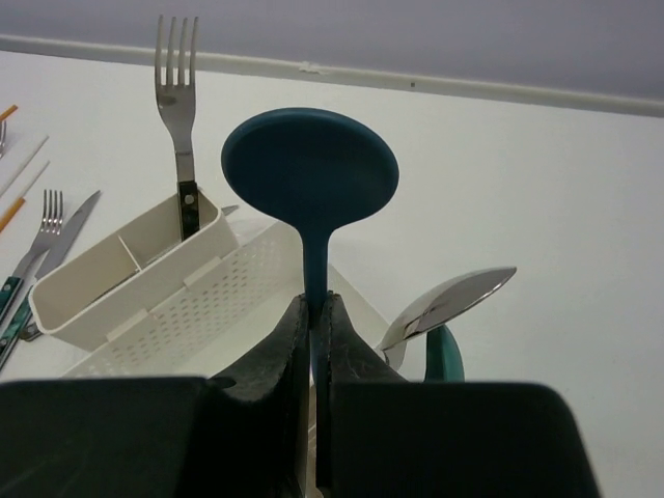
The point at (66,147) and the point at (215,268): which one is nearer to the camera?
(A) the point at (215,268) (B) the point at (66,147)
Answer: A
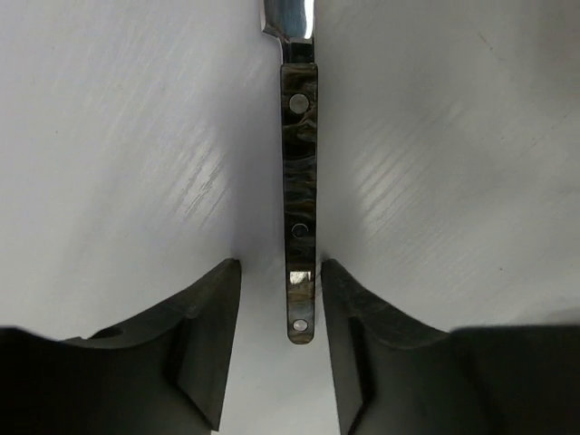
The point at (477,55) and the point at (373,414): which one is nearer to the camera?
(A) the point at (477,55) (B) the point at (373,414)
Answer: B
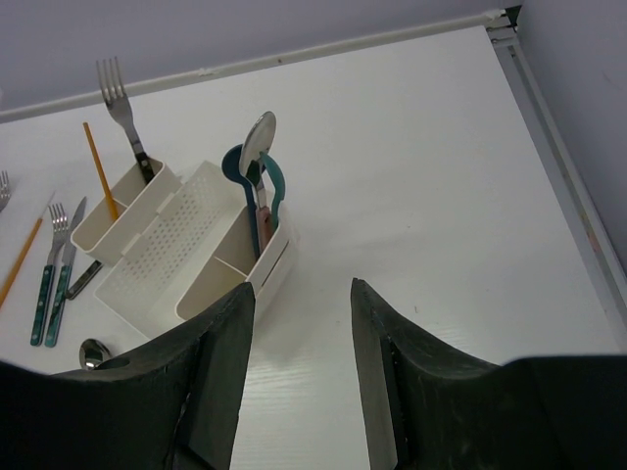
The point at (36,326) and the point at (110,126): which one is nearer to the camera?
(A) the point at (36,326) (B) the point at (110,126)
Answer: A
